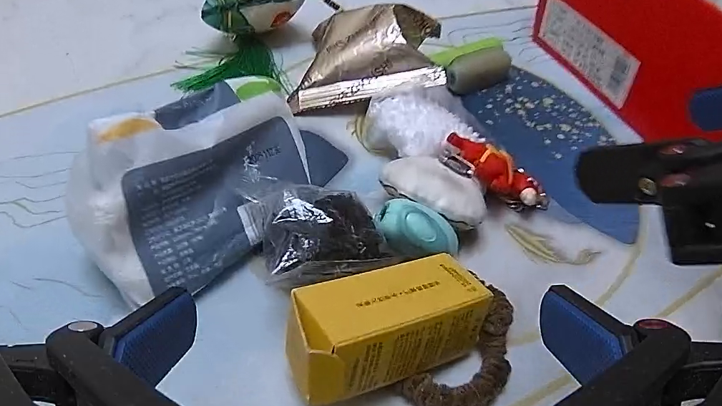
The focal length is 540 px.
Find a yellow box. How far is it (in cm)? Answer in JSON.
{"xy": [368, 331], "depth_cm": 16.8}
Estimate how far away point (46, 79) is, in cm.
34.3
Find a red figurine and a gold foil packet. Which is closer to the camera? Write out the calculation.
Red figurine: pixel (488, 162), depth ≈ 26.3 cm
Gold foil packet: pixel (368, 53), depth ≈ 32.0 cm
Depths: 26.3 < 32.0
Closer to the camera: red figurine
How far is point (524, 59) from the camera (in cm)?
39.8
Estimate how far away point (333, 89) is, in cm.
32.3
